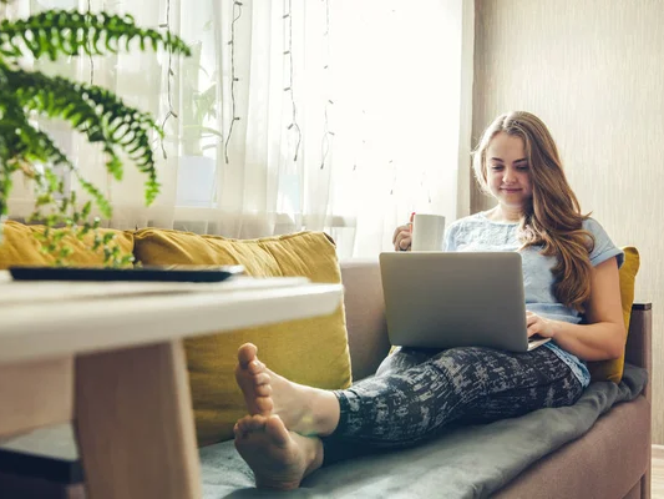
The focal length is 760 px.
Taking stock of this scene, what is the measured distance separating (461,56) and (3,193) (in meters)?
2.77

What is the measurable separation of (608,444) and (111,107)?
132 centimetres

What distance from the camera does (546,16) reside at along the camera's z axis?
305 centimetres

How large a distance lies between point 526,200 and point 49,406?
1.66 metres

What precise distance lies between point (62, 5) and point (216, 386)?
0.78 meters

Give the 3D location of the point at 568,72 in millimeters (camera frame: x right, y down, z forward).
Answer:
(934, -696, 2995)

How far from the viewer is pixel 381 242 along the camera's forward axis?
8.47ft

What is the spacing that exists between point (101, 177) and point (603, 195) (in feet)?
6.70

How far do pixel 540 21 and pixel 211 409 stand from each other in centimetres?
237

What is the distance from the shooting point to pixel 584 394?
1731 millimetres

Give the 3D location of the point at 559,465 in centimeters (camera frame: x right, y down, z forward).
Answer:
(41, 38, 135)

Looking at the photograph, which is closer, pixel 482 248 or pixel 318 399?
pixel 318 399

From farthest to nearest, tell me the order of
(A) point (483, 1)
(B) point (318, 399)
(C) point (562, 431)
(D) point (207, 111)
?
(A) point (483, 1) → (D) point (207, 111) → (C) point (562, 431) → (B) point (318, 399)

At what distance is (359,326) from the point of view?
196cm

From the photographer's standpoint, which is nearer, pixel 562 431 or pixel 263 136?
pixel 562 431

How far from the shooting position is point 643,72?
2820 millimetres

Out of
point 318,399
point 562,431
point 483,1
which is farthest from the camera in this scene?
point 483,1

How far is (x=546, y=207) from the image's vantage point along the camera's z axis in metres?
1.92

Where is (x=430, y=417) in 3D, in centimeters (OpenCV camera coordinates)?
(17, 29, 131)

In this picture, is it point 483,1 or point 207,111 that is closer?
point 207,111

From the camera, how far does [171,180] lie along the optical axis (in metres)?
1.65

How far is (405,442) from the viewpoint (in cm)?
128

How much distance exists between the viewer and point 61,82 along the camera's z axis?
25.5 inches
